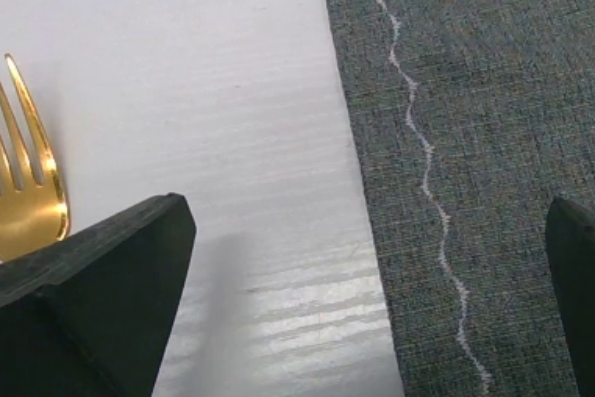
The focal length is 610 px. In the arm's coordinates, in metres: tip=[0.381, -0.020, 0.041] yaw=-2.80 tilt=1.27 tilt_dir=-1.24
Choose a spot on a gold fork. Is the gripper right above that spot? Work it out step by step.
Gold fork: pixel (25, 208)
Spot straight below the gripper: (367, 234)
Offset right in the image ≈ -0.099 m
Offset up in the image ≈ 0.005 m
Image right, in the arm's axes = (cos(yaw), sin(yaw)) = (cos(-2.80), sin(-2.80)) = (-0.942, -0.335)
Image up, in the arm's axes = (-sin(yaw), cos(yaw)) = (0.335, -0.942)
Move = offset right × image right + offset up × image up = -0.099 × (-0.942, -0.335) + 0.005 × (0.335, -0.942) = (0.095, 0.028) m
New position = tip + move = (0.381, -0.020) + (0.095, 0.028) = (0.476, 0.008) m
Length of the move = √(0.095² + 0.028²) = 0.099 m
Lined up (within 0.02 m)? 0.099 ≥ 0.02, so no
